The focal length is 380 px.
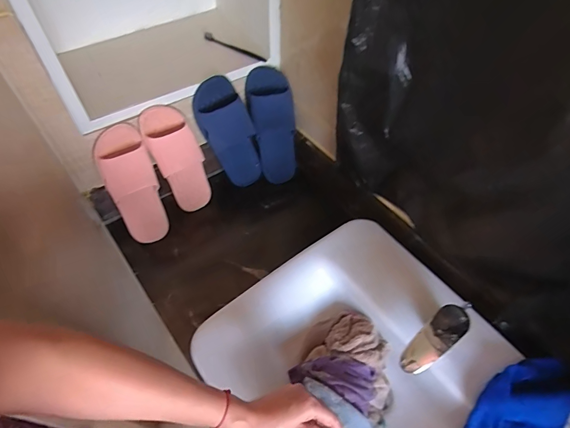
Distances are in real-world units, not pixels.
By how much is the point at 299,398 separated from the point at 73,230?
0.654 metres

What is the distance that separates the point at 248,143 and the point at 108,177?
1.008 ft

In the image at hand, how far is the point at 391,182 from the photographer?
0.747m

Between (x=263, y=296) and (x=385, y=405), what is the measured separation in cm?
29.8

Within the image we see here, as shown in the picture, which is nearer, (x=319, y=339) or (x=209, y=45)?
(x=319, y=339)

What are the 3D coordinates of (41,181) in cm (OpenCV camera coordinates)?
(-47.0, -6.2, 72.9)

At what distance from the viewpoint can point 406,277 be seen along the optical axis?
0.727 m

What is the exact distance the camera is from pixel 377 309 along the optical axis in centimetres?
71.6

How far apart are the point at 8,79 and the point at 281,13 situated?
49.6 centimetres

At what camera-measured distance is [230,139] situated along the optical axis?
840mm

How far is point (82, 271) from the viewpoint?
0.925m

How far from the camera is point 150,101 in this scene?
0.738 m

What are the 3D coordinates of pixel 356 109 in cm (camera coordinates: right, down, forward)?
(12.1, -17.8, 64.0)

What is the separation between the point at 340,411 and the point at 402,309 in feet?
0.735

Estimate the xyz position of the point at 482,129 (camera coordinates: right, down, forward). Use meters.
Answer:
(0.267, -0.114, 0.509)

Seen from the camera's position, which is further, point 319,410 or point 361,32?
point 361,32

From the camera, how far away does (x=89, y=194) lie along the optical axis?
2.654ft

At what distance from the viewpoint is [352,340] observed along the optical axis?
0.662 metres

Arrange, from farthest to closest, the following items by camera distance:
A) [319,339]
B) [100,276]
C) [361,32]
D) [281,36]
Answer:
1. [100,276]
2. [281,36]
3. [319,339]
4. [361,32]

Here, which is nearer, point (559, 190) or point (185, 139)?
point (559, 190)

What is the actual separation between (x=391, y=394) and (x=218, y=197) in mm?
587

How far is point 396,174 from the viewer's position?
722 millimetres

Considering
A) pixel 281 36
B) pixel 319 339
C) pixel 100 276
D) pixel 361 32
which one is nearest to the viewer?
pixel 361 32
